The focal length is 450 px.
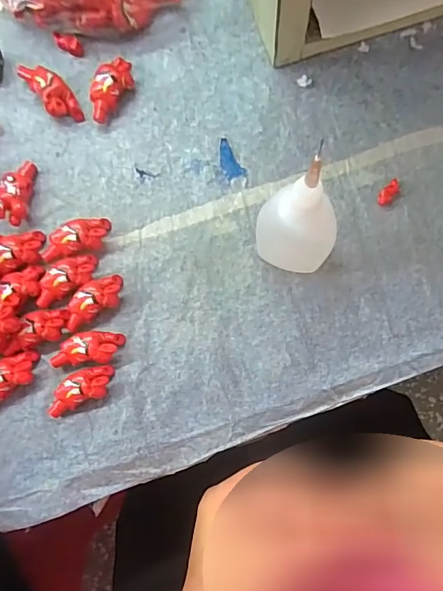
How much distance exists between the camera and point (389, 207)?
0.301m

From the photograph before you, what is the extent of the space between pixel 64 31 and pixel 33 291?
0.164 meters

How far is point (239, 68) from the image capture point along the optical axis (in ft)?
1.068

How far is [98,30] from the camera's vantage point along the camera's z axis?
1.086 ft

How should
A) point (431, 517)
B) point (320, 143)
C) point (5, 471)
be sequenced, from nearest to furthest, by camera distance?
1. point (431, 517)
2. point (5, 471)
3. point (320, 143)

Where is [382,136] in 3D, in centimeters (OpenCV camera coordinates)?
(10.8, -10.1, 31.1)

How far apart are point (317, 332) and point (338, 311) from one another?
2.0 cm

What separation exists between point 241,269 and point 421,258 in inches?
4.65

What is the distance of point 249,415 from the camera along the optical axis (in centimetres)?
27.8

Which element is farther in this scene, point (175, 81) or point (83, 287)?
point (175, 81)

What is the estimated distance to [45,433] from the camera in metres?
0.280

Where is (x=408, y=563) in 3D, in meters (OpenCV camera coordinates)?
(0.099, 0.142, 0.209)

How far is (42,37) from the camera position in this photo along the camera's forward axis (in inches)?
13.13

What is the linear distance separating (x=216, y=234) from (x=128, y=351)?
0.092 meters

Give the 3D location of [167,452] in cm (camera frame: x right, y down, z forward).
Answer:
(-3.3, 9.9, 27.7)

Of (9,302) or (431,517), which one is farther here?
(9,302)

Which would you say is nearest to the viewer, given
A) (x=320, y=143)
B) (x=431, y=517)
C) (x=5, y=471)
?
(x=431, y=517)

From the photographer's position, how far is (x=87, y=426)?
280 millimetres

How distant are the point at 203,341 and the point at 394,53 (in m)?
0.229

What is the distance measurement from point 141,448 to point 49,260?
126 mm

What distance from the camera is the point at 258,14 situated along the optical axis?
0.330 metres

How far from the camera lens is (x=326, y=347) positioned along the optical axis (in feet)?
0.927

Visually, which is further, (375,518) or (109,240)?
(109,240)
